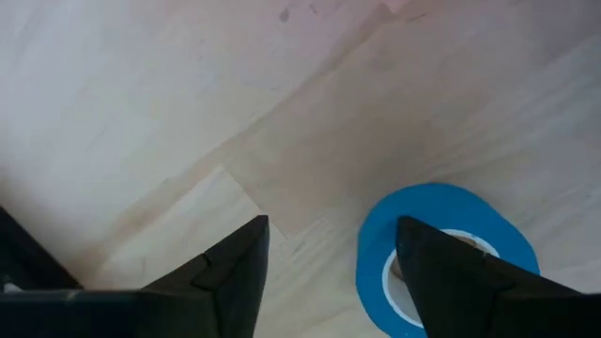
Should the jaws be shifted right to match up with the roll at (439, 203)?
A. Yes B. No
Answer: A. Yes
